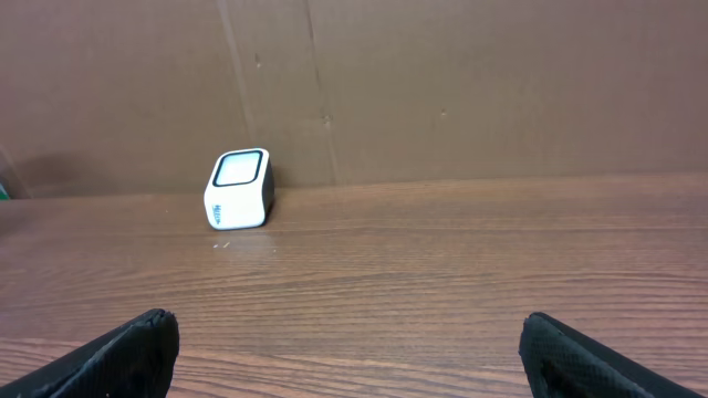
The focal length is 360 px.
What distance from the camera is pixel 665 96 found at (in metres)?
0.496

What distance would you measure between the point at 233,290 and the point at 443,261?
0.246 meters

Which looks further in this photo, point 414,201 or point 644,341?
point 414,201

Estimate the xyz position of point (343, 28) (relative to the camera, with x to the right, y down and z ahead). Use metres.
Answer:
(-0.011, -0.255, 0.539)

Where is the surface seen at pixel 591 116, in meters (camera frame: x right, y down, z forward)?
(0.356, -0.120, 0.526)

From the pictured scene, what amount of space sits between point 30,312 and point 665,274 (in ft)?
2.308

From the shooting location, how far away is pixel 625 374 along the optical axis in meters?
0.062

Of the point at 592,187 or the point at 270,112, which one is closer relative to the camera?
the point at 592,187

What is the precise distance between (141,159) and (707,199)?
935 millimetres

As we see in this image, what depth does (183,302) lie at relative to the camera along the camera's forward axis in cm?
40.8

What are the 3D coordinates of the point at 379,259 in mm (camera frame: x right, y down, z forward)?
(35, 75, 439)

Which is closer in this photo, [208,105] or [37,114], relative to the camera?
[208,105]

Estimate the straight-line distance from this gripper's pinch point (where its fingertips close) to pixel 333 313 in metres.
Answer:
0.282

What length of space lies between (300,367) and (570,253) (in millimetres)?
315

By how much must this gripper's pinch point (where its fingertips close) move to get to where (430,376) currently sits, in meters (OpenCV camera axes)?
(0.064, 0.108, 0.191)

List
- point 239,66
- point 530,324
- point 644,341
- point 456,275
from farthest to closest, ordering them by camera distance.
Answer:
point 239,66, point 456,275, point 644,341, point 530,324

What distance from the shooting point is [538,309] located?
33.5 centimetres

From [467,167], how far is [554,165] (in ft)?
0.439

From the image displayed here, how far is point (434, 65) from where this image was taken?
53.7 centimetres

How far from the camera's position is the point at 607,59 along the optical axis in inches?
19.26

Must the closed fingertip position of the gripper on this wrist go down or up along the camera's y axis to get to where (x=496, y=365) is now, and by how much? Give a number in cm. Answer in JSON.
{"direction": "down", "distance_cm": 10.1}

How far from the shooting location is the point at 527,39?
0.498 metres

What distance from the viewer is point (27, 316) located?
1.380 feet

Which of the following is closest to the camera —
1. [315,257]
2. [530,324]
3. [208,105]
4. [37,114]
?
[530,324]

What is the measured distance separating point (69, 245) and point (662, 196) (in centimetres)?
88.6

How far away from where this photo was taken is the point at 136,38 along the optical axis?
0.611 meters

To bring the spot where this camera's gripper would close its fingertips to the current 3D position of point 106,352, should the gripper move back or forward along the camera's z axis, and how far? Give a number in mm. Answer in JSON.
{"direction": "back", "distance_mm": 25}
